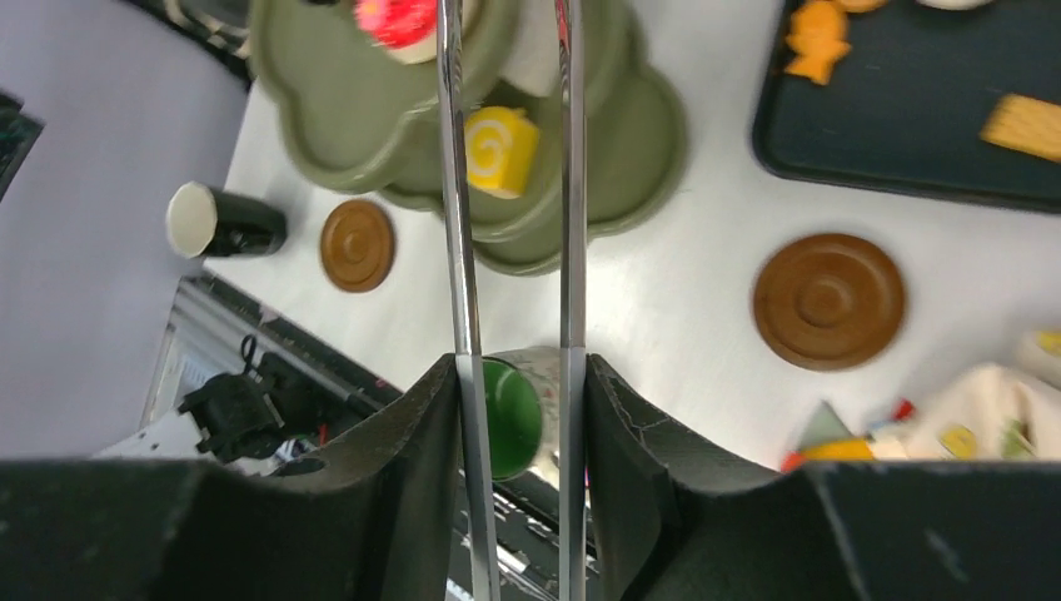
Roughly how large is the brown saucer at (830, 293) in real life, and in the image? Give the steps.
True size ≈ 10.6 cm
Opposite edges: (829, 234), (829, 369)
Apparent size = 369 − 234 = 135 px
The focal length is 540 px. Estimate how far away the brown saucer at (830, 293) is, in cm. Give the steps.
Depth = focal length × true size ÷ apparent size = 540 × 10.6 ÷ 135 = 42.4 cm
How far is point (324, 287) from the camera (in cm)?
66.6
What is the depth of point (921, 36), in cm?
40.2
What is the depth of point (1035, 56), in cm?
37.4
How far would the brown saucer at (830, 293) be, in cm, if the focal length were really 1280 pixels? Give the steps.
Depth = focal length × true size ÷ apparent size = 1280 × 10.6 ÷ 135 = 100.5 cm
